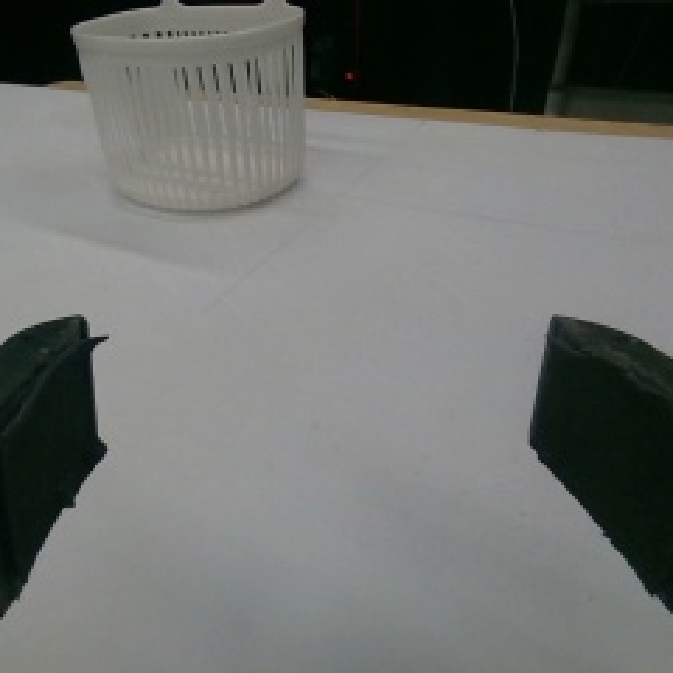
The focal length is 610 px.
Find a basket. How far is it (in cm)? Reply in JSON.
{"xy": [189, 68], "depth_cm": 29.4}
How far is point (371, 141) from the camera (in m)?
0.428
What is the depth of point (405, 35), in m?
1.581
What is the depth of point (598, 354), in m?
0.084
